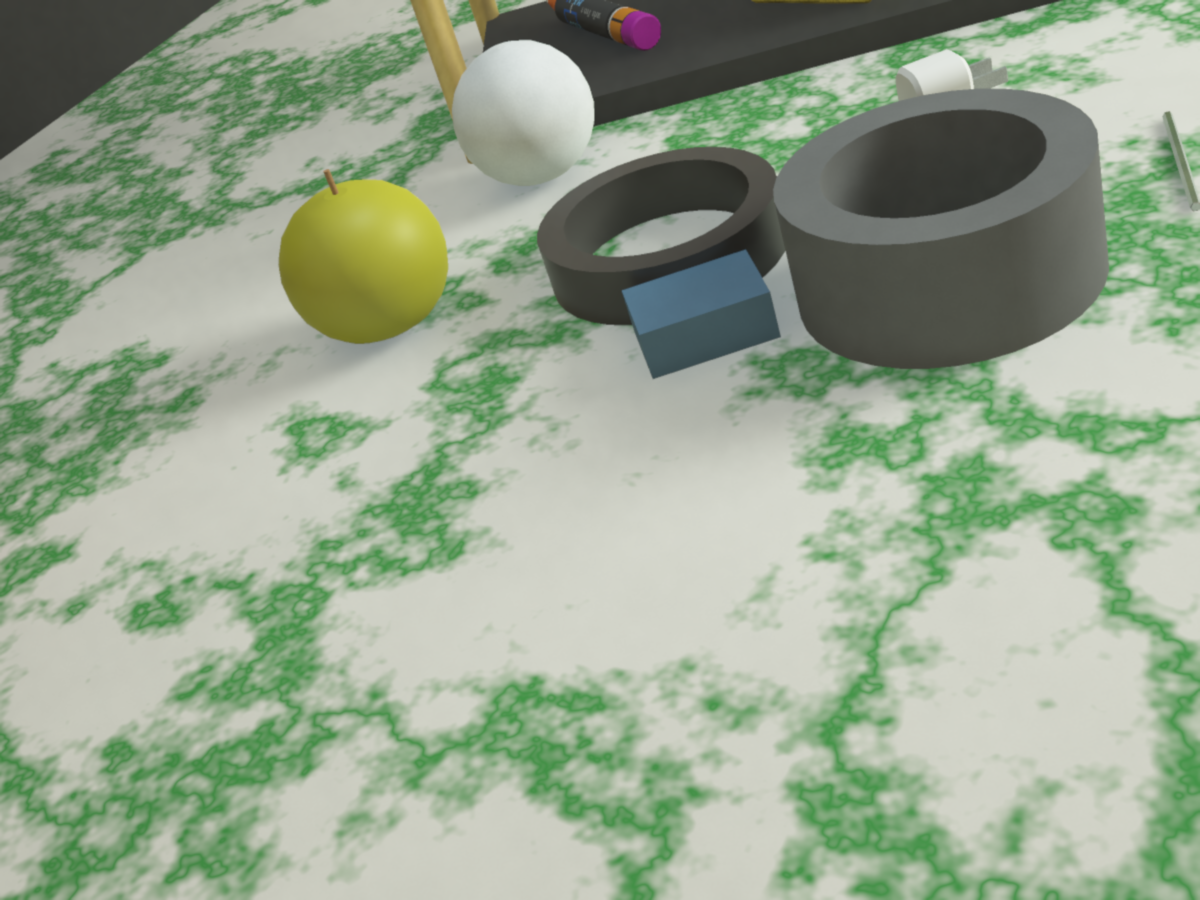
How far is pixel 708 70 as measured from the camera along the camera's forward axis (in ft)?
2.331

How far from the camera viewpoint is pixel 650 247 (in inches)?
23.92

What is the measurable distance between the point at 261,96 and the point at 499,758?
2.038 feet

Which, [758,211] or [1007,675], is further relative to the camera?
[758,211]

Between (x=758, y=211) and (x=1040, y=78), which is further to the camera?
(x=1040, y=78)

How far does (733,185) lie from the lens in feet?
1.970

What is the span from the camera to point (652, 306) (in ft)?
1.735

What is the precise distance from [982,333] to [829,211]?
65 mm

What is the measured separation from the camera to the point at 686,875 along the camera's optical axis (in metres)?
0.348

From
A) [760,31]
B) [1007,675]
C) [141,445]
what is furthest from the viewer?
[760,31]

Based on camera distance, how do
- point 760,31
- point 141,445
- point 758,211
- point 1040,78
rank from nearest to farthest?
1. point 758,211
2. point 141,445
3. point 1040,78
4. point 760,31

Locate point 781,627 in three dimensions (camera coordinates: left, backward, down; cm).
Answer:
(-5.0, -40.6, 4.9)

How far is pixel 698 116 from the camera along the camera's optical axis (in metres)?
0.701

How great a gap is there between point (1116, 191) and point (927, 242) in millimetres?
128

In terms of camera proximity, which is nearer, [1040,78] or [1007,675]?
[1007,675]

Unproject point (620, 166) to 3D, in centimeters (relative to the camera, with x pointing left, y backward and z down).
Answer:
(-0.9, -62.1, -12.0)

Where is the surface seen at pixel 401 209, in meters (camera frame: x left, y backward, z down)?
(0.078, -0.575, -0.094)

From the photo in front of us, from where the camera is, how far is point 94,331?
692 mm

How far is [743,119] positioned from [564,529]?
29.1 centimetres

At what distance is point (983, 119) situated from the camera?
52.1 cm

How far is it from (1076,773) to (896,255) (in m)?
0.184

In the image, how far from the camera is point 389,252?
566 millimetres

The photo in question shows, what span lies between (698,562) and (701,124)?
317 millimetres
